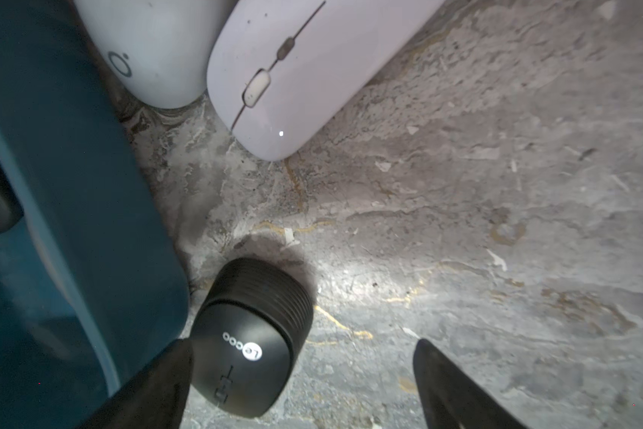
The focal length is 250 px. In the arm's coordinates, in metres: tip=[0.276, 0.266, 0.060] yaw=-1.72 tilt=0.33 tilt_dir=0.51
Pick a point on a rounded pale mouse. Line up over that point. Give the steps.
Rounded pale mouse: at (151, 42)
Where the gripper would land: (323, 285)
Offset right in the image ≈ -0.069 m
Offset up in the image ≈ 0.109 m
Image right, in the arm's axes = (cos(yaw), sin(yaw)) = (cos(-1.72), sin(-1.72)) = (-0.149, -0.989)
Image up, in the arm's axes = (-sin(yaw), cos(yaw)) = (0.989, -0.149)
Move = offset right × image right + offset up × image up = -0.069 × (-0.149, -0.989) + 0.109 × (0.989, -0.149) = (0.118, 0.052) m
Goal = tip + move = (0.276, 0.266) + (0.118, 0.052) = (0.394, 0.318) m
Distance to move = √(0.118² + 0.052²) = 0.129 m
Lined up already (within 0.02 m)? 0.129 ≥ 0.02, so no
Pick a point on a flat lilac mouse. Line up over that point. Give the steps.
Flat lilac mouse: at (307, 69)
Where the gripper would land: (323, 285)
Offset right in the image ≈ -0.006 m
Offset up in the image ≈ 0.098 m
Image right, in the arm's axes = (cos(yaw), sin(yaw)) = (cos(-1.72), sin(-1.72)) = (-0.149, -0.989)
Image up, in the arm's axes = (-sin(yaw), cos(yaw)) = (0.989, -0.149)
Move = offset right × image right + offset up × image up = -0.006 × (-0.149, -0.989) + 0.098 × (0.989, -0.149) = (0.098, -0.009) m
Goal = tip + move = (0.276, 0.266) + (0.098, -0.009) = (0.374, 0.257) m
Distance to move = √(0.098² + (-0.009)²) = 0.098 m
Lined up already (within 0.02 m)? 0.098 ≥ 0.02, so no
